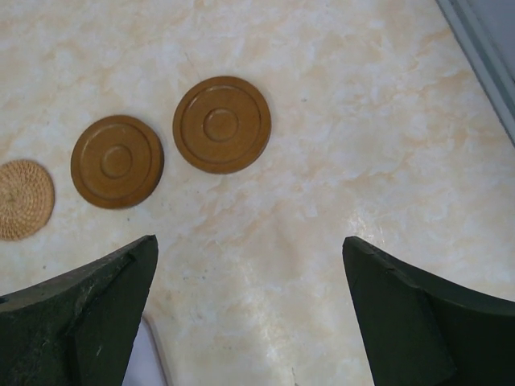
To set a sponge in the opposite half of the image from the woven coaster at pixel 26,182, should the robot put it in the left or right half?
right
Would lifting the woven coaster at pixel 26,182 straight up in the picture leave it on the left side of the image?
yes
